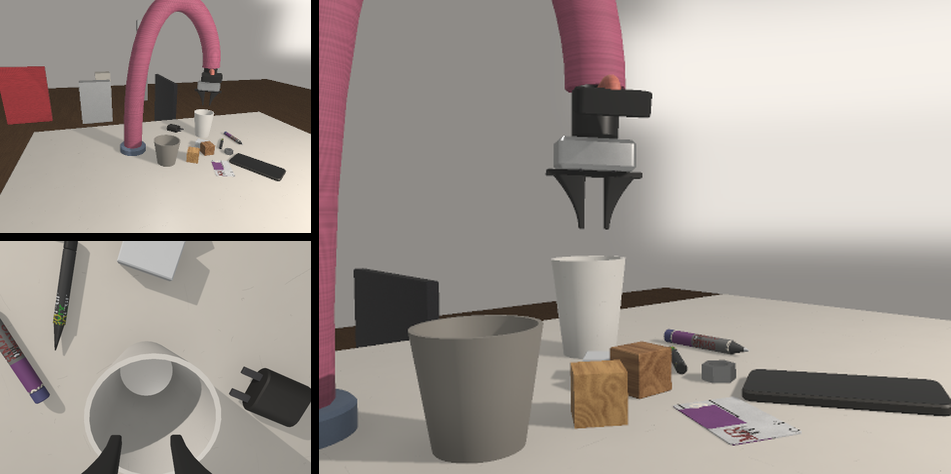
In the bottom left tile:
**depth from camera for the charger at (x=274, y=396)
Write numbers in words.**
nine inches

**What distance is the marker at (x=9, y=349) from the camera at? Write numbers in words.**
eight inches

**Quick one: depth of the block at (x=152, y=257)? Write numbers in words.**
eight inches

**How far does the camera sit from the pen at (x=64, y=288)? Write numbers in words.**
eight inches

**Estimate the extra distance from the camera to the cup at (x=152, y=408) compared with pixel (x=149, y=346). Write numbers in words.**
two inches

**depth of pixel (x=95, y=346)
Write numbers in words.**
nine inches

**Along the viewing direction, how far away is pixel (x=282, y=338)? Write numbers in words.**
ten inches

